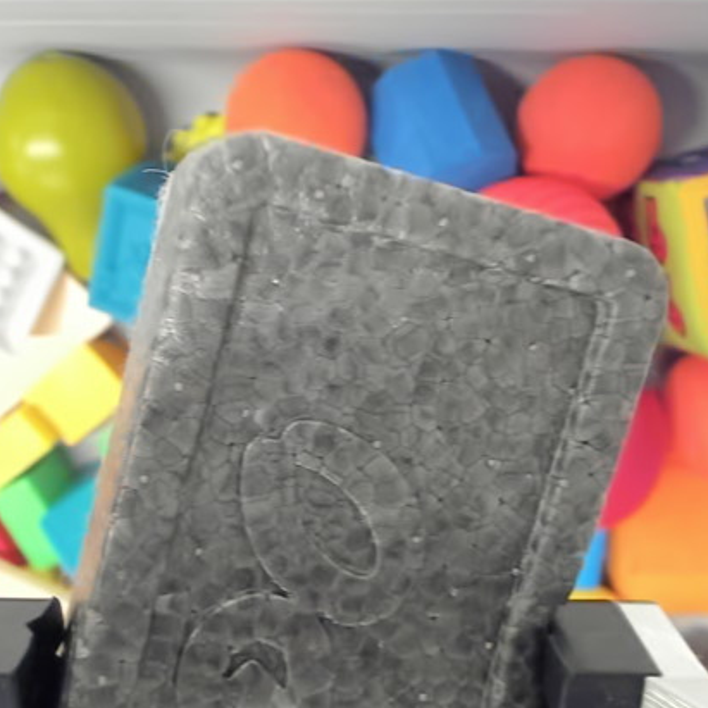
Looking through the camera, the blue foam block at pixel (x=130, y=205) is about 34 cm away.
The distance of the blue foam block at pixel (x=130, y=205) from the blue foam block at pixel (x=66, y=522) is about 16 cm.
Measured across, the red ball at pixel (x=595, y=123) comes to 6 cm.
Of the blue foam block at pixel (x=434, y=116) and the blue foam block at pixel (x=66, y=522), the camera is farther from the blue foam block at pixel (x=66, y=522).
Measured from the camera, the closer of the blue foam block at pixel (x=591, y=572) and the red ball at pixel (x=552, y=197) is the red ball.
